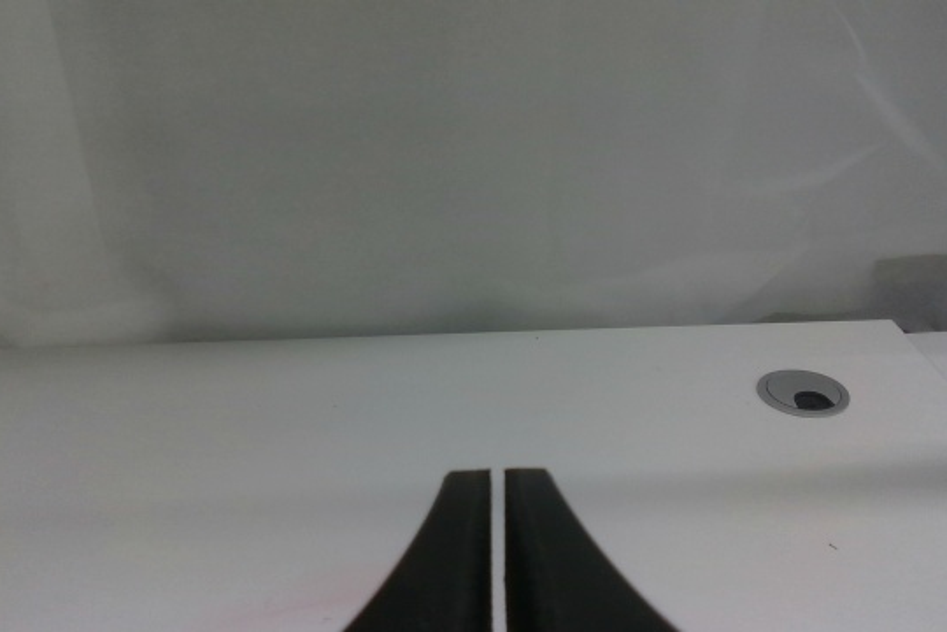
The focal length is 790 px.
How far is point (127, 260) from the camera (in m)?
0.59
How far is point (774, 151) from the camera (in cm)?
57.0
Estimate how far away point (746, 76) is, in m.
0.54
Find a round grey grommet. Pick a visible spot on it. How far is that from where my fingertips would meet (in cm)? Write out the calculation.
Where the fingertips would meet: pixel (509, 534), depth ≈ 11.9 cm
Round grey grommet: pixel (805, 394), depth ≈ 50.4 cm
Ahead = object depth − fingertip depth = 50.4 − 11.9 = 38.5 cm
Right of the fingertips ≈ 21.1 cm
Down from the fingertips ≈ 1.5 cm
Total distance = √(ahead² + right² + down²) = √(38.5² + 21.1² + 1.5²) = 43.9 cm
